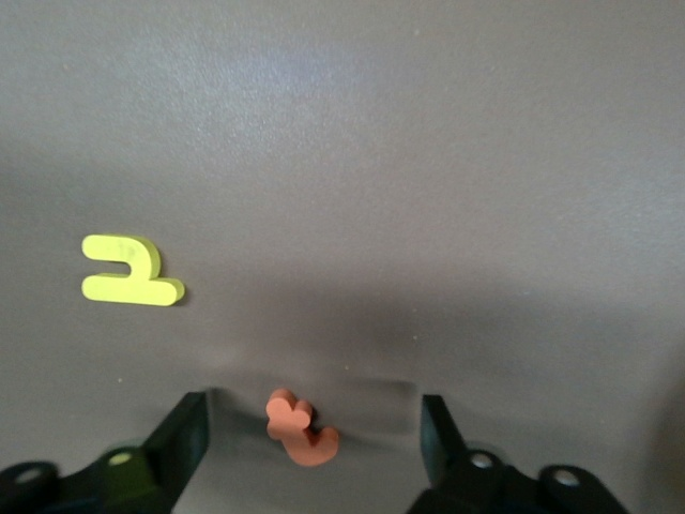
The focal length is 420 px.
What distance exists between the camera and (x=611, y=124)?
0.15 metres

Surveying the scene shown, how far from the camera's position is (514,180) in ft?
0.49

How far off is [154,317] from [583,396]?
16.5 centimetres

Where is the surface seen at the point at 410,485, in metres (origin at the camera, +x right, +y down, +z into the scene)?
(0.026, 0.089, 0.161)

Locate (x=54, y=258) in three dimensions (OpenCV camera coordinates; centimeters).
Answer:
(-10.8, 0.0, 15.2)

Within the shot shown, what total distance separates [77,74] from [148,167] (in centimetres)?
4.0

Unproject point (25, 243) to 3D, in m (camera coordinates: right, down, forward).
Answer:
(-0.118, -0.006, 0.151)

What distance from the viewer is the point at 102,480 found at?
3.99 inches

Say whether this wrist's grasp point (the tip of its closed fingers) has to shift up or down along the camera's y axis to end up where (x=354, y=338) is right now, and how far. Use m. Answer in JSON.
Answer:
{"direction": "up", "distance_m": 0.030}

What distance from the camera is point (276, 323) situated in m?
0.15

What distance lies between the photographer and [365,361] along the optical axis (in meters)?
0.16

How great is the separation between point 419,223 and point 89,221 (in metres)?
0.12

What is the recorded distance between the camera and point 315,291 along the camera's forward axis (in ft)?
0.50

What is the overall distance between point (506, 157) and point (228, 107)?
0.10 metres

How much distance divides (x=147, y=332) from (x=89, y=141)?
7.2 centimetres

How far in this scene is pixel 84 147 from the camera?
148 millimetres

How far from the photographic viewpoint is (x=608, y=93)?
0.476ft

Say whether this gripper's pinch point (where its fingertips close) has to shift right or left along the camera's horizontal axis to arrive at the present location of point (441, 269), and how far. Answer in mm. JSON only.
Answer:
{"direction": "right", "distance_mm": 46}

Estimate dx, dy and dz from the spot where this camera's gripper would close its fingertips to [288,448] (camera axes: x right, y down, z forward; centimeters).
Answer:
(-1.0, 1.0, -1.2)

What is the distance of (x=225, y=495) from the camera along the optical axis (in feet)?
0.53

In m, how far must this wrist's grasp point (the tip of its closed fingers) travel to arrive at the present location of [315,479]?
0.03
